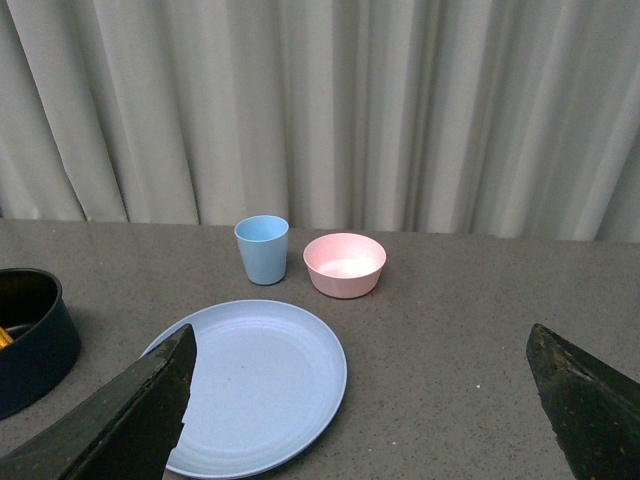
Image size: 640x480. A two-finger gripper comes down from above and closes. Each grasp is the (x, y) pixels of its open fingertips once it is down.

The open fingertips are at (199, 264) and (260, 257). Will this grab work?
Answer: No

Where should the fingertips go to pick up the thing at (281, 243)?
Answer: [[235, 260], [295, 252]]

